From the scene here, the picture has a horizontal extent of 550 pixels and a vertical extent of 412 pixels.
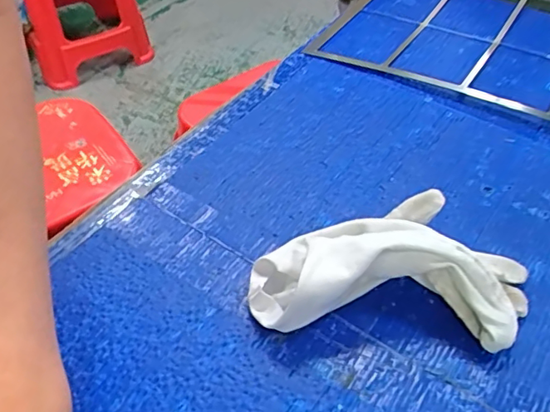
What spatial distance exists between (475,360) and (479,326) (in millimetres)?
18

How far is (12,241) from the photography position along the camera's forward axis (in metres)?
0.253

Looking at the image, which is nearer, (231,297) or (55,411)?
(55,411)

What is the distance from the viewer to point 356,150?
40.7 centimetres

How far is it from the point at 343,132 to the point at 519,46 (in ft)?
0.672

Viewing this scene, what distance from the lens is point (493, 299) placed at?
29.0 centimetres

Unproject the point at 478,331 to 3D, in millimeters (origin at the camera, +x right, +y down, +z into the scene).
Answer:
(105, 65, 288)

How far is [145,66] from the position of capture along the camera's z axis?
203.7 centimetres

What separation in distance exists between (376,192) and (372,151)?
0.137 ft

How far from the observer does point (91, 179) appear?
2.803 feet

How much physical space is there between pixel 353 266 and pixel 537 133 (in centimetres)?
22.0

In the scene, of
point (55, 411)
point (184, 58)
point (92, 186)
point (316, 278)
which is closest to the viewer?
point (55, 411)

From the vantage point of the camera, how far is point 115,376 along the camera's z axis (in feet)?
0.956

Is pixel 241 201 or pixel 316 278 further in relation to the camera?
pixel 241 201

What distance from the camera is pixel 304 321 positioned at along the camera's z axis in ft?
0.956

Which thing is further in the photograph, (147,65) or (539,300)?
(147,65)

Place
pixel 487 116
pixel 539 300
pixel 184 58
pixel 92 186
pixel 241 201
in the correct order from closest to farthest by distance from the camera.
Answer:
pixel 539 300 < pixel 241 201 < pixel 487 116 < pixel 92 186 < pixel 184 58

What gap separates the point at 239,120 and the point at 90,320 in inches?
7.81

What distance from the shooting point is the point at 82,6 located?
7.450ft

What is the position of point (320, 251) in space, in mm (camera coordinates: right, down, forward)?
(24, 24, 299)

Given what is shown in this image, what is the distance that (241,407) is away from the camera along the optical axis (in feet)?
0.910

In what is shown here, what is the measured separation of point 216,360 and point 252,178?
14.1cm

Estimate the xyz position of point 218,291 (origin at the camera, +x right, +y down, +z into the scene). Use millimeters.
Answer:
(-33, 50, 327)
